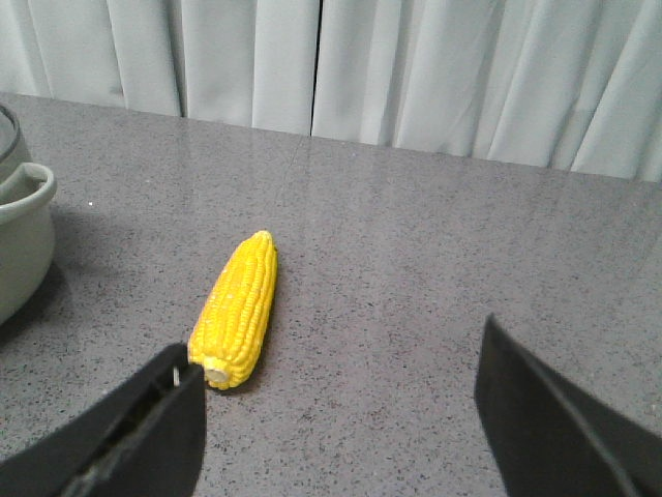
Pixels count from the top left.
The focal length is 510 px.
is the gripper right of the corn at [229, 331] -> yes
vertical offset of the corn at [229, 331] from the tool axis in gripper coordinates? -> down: 121 millimeters
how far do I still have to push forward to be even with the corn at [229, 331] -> 219 millimeters
